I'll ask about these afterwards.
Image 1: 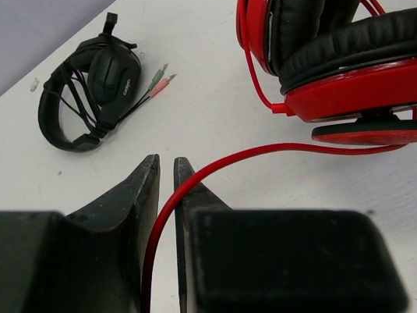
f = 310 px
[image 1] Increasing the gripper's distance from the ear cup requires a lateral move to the left.
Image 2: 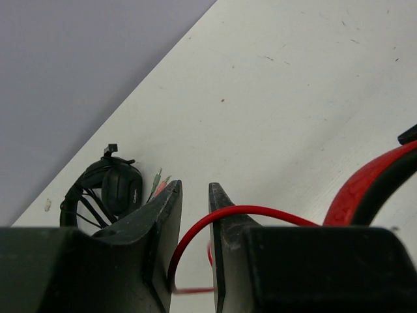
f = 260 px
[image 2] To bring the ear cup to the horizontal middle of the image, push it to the right.
